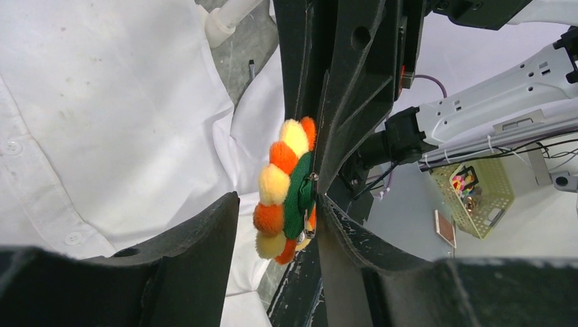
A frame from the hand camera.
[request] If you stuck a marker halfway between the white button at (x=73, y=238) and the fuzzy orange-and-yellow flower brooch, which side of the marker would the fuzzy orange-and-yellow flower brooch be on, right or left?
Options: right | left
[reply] right
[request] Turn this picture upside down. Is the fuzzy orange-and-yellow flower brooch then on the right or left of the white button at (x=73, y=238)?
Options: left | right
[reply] left
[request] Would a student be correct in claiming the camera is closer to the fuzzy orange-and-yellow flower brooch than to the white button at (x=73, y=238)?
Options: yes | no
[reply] yes
